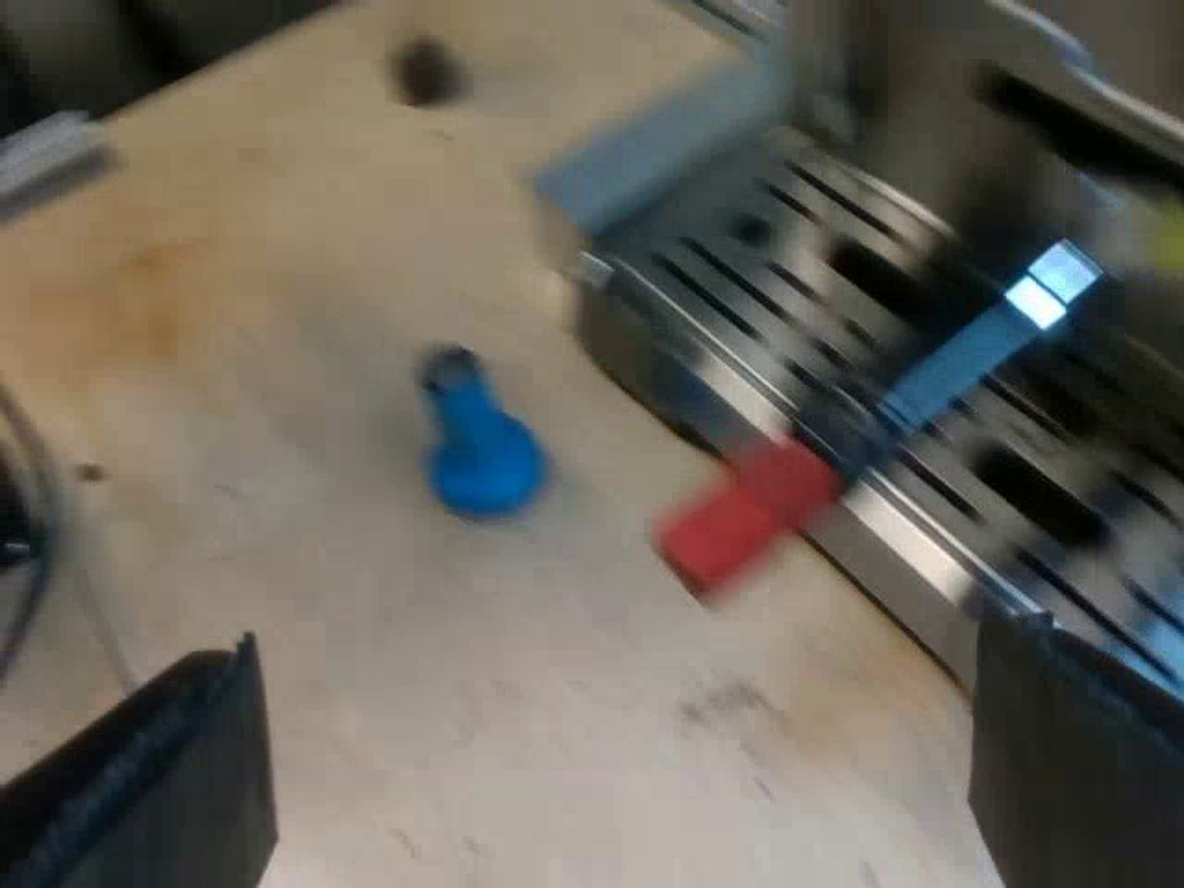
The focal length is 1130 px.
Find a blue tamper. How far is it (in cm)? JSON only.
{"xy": [481, 454], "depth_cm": 46.6}
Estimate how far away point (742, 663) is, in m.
0.425
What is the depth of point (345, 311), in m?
0.566
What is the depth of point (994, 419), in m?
0.409
